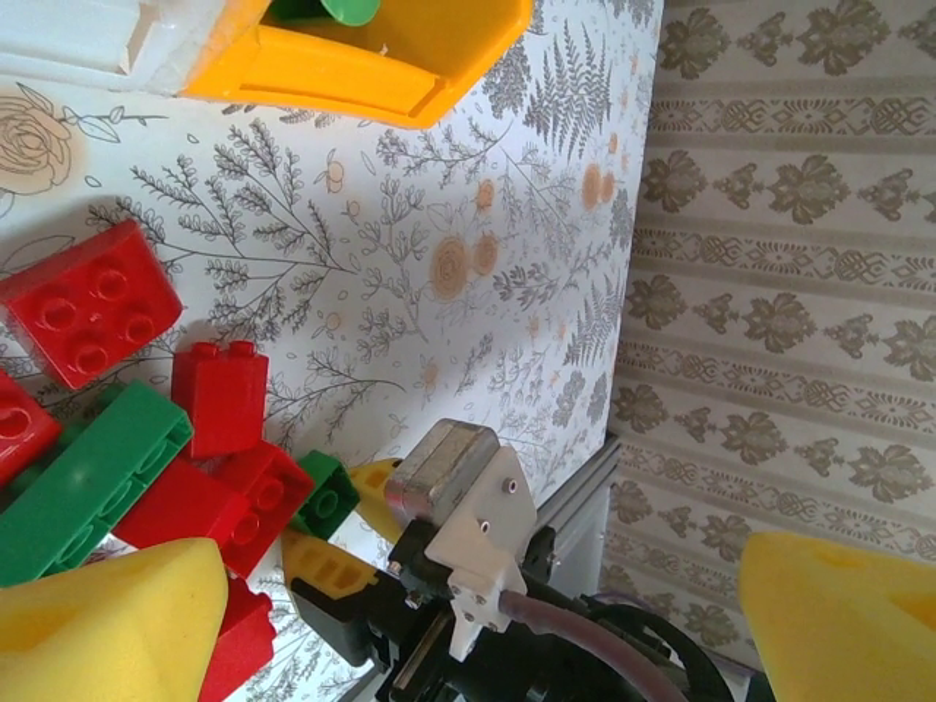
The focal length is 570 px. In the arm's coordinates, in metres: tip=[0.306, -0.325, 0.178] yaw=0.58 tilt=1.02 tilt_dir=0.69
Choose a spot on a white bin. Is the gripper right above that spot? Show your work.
White bin: pixel (59, 35)
Spot straight below the gripper: (68, 386)
Error right in the image ≈ 0.011 m
Error up in the image ≈ 0.090 m
Image right, in the arm's axes = (cos(yaw), sin(yaw)) = (cos(0.58), sin(0.58)) = (0.836, 0.548)
Image up, in the arm's axes = (-sin(yaw), cos(yaw)) = (-0.548, 0.836)
Move = error right × image right + error up × image up = 0.011 × (0.836, 0.548) + 0.090 × (-0.548, 0.836) = (-0.040, 0.081) m
New position = tip + move = (0.306, -0.325) + (-0.040, 0.081) = (0.266, -0.244) m
Distance to move = √((-0.040)² + 0.081²) = 0.090 m
Lined up (within 0.02 m)? 0.090 ≥ 0.02, so no
